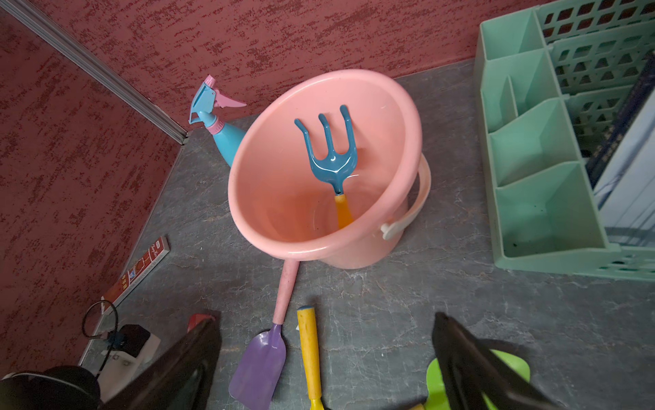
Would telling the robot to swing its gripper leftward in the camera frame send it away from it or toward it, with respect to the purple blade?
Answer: toward it
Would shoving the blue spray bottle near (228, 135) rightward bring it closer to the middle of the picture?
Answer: yes
